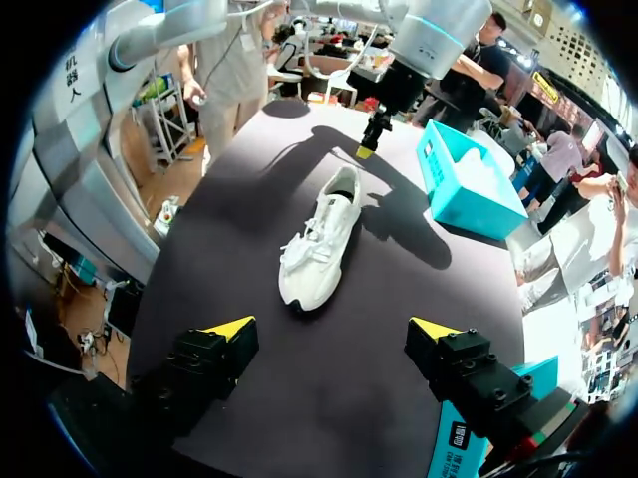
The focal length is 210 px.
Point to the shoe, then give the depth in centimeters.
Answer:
(321, 234), 34.3 centimeters

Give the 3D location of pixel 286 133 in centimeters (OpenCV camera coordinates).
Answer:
(-15.7, -37.7, 62.9)

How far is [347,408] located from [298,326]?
17.4cm

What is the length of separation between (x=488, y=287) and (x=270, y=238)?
562 millimetres

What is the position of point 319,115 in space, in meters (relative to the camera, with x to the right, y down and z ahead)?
(-0.054, -0.529, 0.737)

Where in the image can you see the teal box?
(468,179)

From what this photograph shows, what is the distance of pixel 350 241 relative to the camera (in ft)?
1.460

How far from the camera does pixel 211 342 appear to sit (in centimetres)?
7.1

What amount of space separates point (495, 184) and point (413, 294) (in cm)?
56.4

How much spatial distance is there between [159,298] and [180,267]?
0.277 feet

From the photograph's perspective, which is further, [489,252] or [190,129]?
[190,129]

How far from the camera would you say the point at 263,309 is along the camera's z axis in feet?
1.132

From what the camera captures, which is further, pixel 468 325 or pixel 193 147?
pixel 193 147

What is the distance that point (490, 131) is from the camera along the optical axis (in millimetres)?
2540

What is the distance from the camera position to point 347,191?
17.56 inches

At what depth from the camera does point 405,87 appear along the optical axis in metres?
0.234

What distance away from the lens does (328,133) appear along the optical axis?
66.0cm

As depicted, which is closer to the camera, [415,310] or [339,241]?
[339,241]

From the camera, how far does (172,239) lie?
376 millimetres
